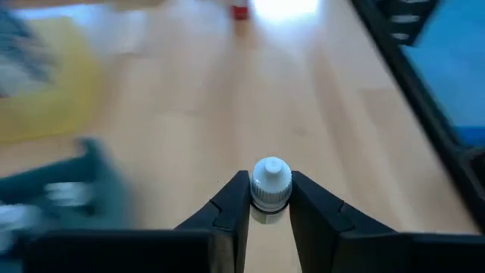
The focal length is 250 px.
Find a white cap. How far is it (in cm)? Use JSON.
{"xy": [271, 174], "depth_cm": 8.6}
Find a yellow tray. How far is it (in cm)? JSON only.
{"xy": [49, 111], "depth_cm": 24.9}
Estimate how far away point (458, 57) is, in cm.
147.1
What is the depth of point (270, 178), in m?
0.087
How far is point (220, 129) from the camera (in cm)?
26.3
